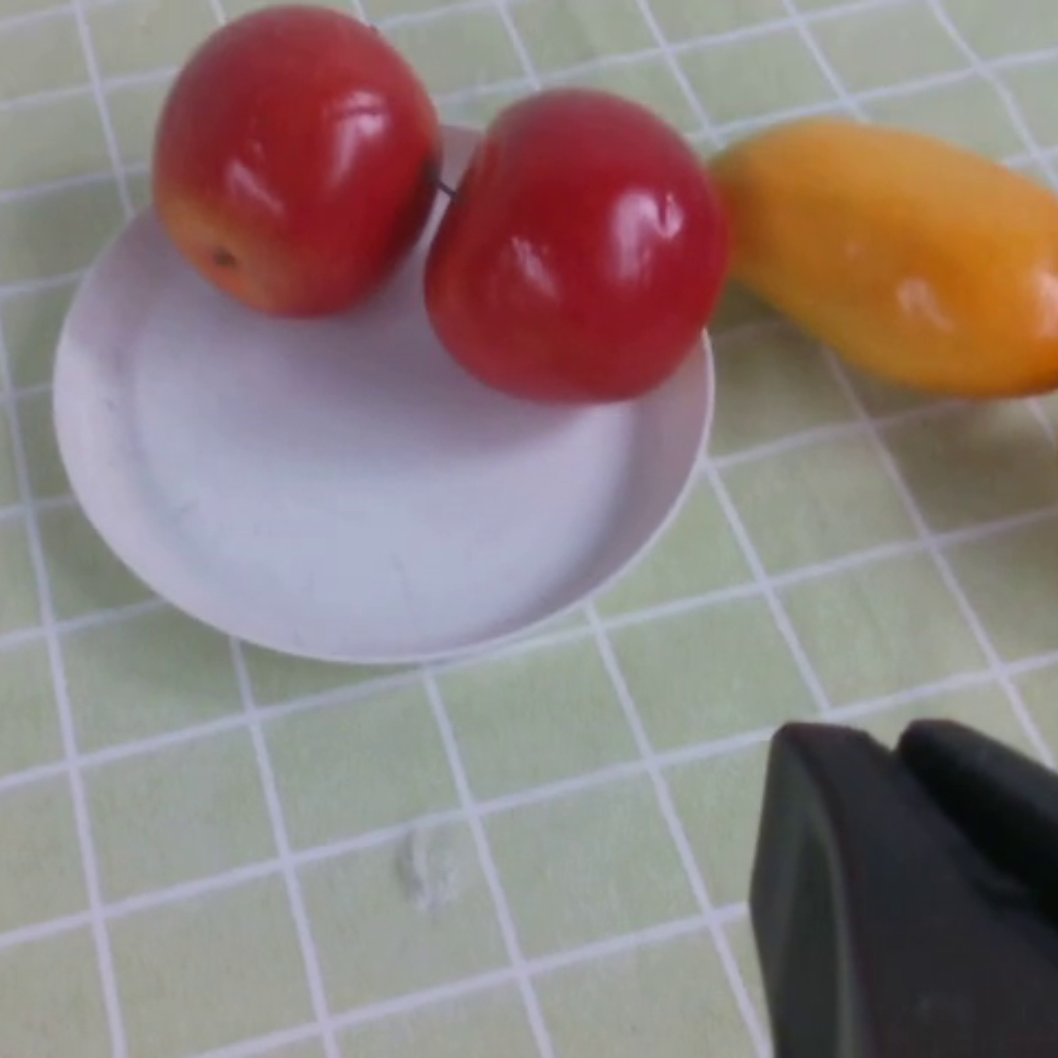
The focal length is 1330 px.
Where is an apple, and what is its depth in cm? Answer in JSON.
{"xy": [580, 243], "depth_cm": 32.4}
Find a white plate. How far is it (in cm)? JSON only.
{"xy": [320, 490], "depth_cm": 38.1}
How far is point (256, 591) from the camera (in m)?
0.366
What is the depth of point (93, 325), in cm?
39.7
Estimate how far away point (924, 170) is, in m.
0.360
